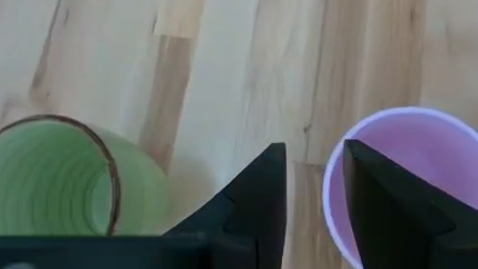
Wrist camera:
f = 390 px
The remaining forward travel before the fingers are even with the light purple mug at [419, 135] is 10.2 cm.
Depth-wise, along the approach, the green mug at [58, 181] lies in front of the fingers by 11.1 cm.
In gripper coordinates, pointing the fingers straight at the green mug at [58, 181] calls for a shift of 14.5 cm to the left and 8.0 cm down.
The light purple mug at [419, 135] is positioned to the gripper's right.
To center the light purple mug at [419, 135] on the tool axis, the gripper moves 7.0 cm to the right and 4.3 cm down.
